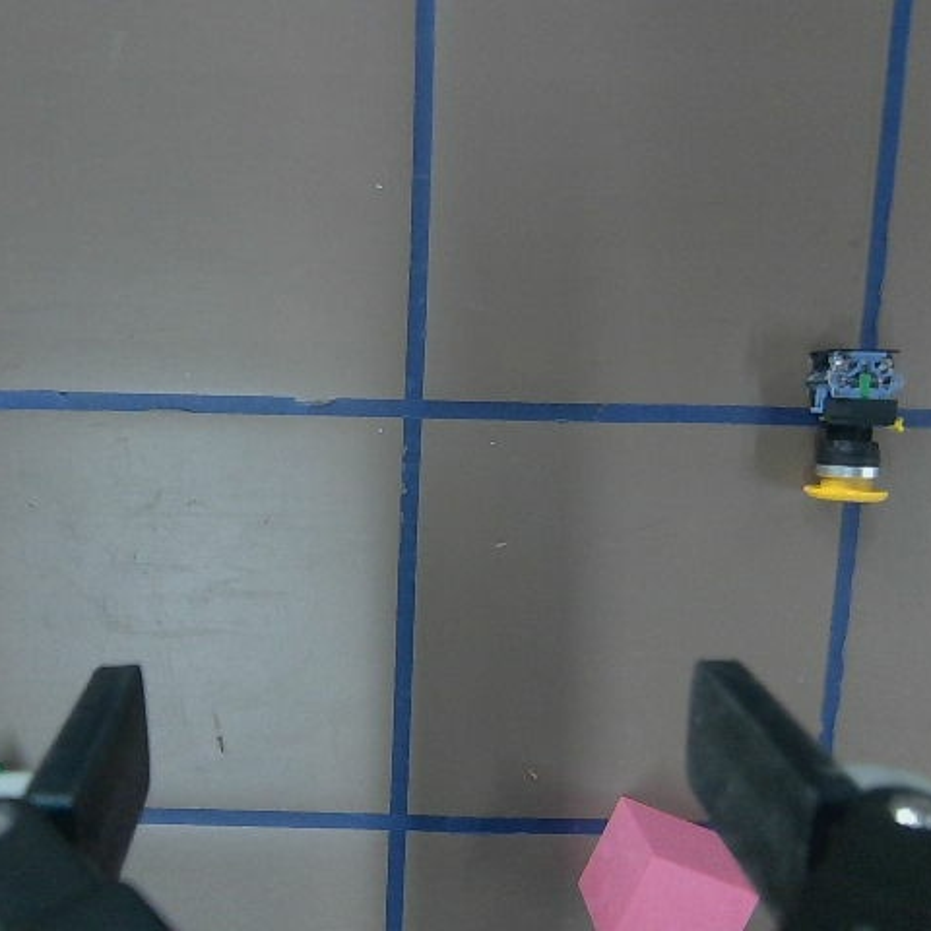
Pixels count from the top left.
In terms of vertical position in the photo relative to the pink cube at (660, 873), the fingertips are further up.
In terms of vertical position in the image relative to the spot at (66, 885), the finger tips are further up.
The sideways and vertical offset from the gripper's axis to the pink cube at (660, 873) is 13.6 cm right and 22.2 cm down.
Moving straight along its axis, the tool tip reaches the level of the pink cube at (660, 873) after 25.4 cm.
